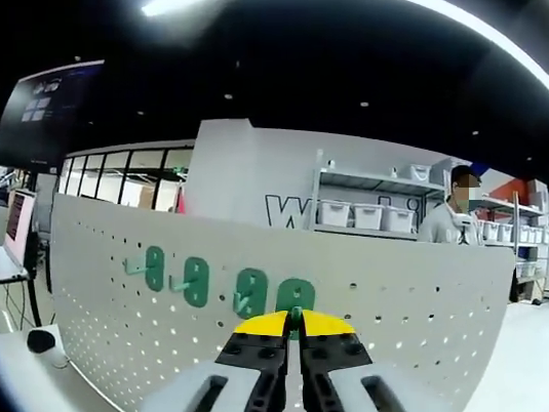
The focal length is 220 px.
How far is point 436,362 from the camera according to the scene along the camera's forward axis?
0.118 m

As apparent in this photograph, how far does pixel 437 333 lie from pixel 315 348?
0.149m

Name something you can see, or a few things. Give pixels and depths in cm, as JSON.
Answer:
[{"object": "green hook", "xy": [296, 296], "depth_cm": 15.4}, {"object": "upright pegboard", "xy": [381, 296], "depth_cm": 14.3}]

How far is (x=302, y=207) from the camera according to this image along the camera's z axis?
8.688 feet

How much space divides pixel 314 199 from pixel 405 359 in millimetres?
1931

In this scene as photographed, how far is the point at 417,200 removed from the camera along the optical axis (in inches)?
93.89

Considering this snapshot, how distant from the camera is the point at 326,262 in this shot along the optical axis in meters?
0.155

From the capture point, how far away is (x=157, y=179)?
3.702 metres

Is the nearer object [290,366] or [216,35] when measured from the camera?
[290,366]

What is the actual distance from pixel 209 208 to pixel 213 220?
2.643 meters

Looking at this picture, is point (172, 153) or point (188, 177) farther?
point (172, 153)

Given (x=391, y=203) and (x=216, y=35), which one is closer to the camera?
(x=216, y=35)

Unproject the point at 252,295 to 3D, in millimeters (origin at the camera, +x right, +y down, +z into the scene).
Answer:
(-18, 71, 162)

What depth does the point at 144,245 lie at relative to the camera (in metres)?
0.189

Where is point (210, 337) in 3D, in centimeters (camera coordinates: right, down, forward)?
(-5.9, 11.7, 16.3)

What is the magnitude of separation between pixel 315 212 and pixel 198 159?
1816mm

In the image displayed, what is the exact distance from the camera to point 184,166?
12.025ft

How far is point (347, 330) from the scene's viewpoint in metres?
0.083
